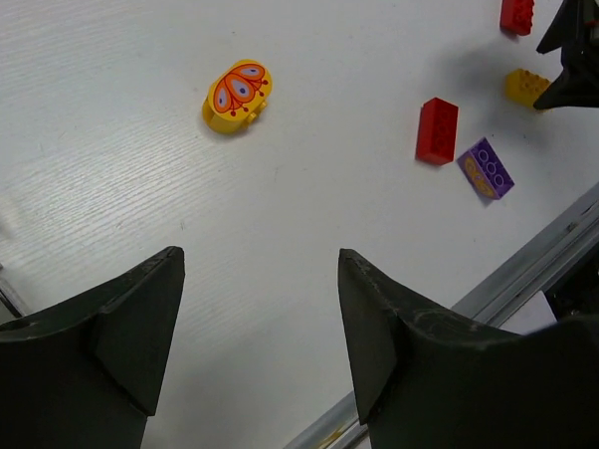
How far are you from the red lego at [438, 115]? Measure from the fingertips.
About 0.335 m

